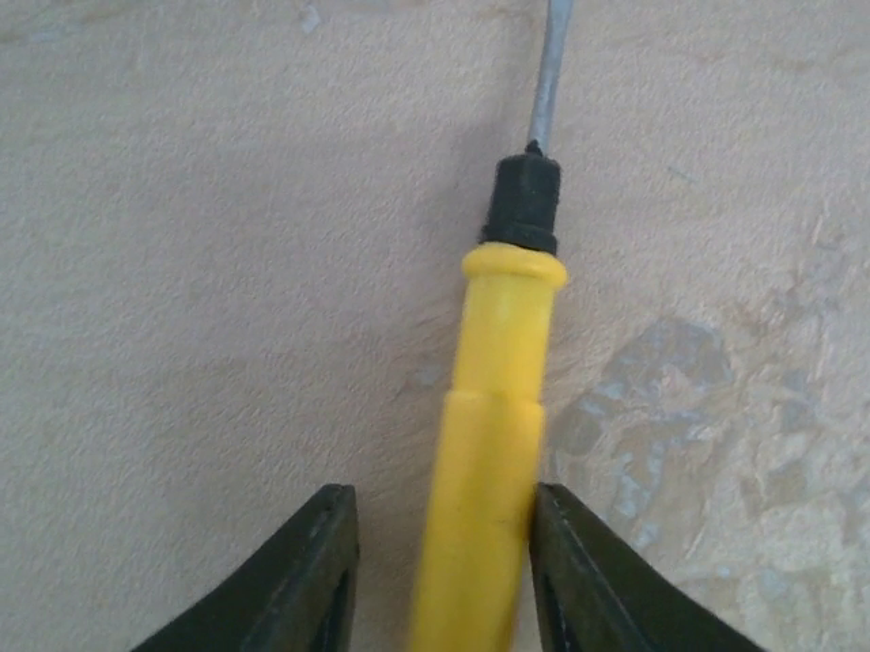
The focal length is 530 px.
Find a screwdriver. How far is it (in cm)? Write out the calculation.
Position in the image: (481, 495)
Endpoints: (462, 321), (548, 334)
Size in the image = √((548 − 462)² + (334 − 321)²) = 87 px
Actual size ≈ 1.5 cm
Distance = focal length × actual size ÷ size in the image = 530 × 1.5 ÷ 87 = 9.1 cm
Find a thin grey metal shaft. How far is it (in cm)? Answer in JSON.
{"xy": [560, 34], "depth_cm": 11.6}
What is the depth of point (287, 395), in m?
0.101
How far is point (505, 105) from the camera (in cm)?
11.3
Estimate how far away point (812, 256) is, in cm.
11.2
